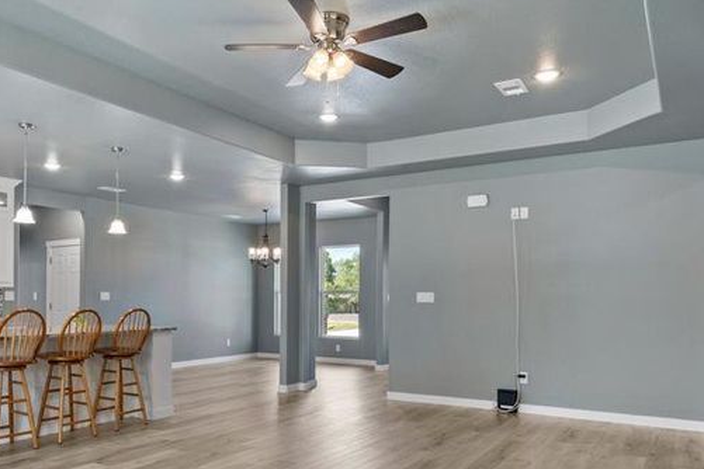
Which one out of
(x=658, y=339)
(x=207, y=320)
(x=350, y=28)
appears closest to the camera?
(x=350, y=28)

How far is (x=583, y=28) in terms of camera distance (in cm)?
419

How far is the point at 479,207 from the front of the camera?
6.90 m

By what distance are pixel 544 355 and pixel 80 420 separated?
443 cm

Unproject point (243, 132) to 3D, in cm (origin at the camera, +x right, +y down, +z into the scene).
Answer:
(-104, -95, 602)

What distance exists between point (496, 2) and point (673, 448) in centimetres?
363

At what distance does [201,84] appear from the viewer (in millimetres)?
4995

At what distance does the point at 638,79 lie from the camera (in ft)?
16.8

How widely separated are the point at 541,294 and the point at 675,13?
3539 mm

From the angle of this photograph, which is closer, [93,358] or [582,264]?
[93,358]

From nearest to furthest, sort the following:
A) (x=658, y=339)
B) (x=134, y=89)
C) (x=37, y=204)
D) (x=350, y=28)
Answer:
1. (x=350, y=28)
2. (x=134, y=89)
3. (x=658, y=339)
4. (x=37, y=204)

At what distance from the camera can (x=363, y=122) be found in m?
6.18

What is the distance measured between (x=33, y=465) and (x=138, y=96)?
276cm

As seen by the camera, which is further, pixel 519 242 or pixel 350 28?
pixel 519 242

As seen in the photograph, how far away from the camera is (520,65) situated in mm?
4764

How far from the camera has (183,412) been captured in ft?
20.0

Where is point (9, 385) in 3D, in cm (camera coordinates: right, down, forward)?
(-259, 114, 449)

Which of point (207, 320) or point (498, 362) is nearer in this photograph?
point (498, 362)

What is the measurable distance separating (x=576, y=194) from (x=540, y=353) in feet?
5.23

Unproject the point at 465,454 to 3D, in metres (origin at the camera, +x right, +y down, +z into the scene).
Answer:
(0.83, 1.63, 4.66)

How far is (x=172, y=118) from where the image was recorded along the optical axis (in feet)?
16.7

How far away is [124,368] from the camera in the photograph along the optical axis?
5.61 meters

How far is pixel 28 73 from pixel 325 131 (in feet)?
10.2
